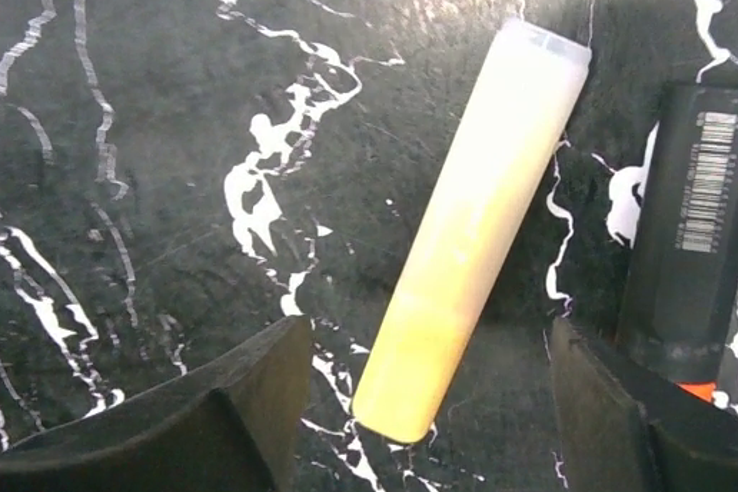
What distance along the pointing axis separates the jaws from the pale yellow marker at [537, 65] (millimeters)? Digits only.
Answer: 41
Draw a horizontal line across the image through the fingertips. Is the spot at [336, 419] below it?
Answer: yes
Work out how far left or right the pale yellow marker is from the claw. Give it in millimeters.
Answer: right 26
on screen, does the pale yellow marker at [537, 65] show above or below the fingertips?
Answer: above
